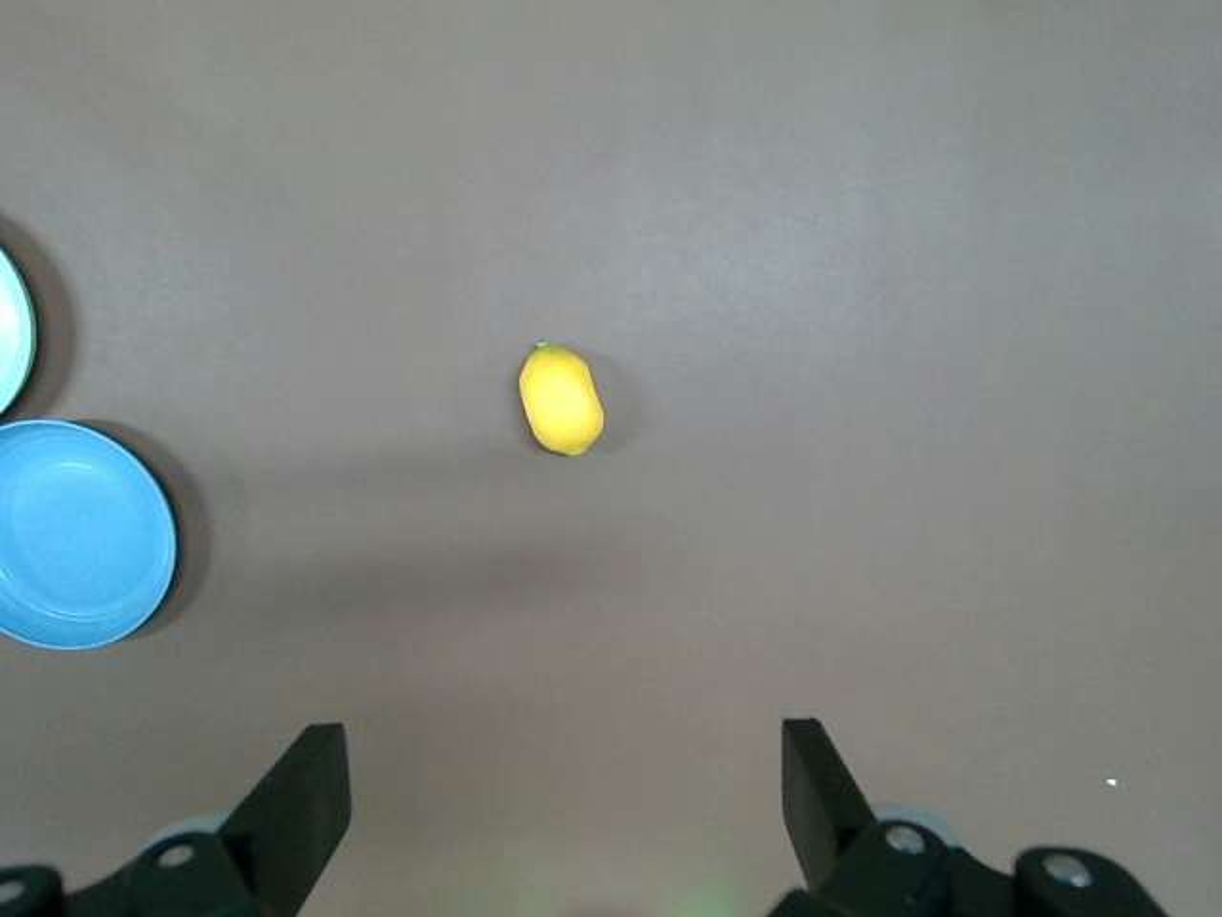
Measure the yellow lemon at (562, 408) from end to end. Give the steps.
True span ≈ 9.3 cm
Edge pixels: (541, 342), (577, 452)
Span in pixels = √((577 - 541)² + (452 - 342)²) = 116 px
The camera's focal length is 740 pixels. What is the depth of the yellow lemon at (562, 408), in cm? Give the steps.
Depth = focal length × true span / span in pixels = 740 × 9.3 / 116 = 59.3 cm
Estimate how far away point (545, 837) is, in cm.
68.2
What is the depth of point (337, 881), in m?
0.69
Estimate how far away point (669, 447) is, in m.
0.62
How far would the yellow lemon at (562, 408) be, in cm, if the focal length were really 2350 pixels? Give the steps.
Depth = focal length × true span / span in pixels = 2350 × 9.3 / 116 = 188.4 cm
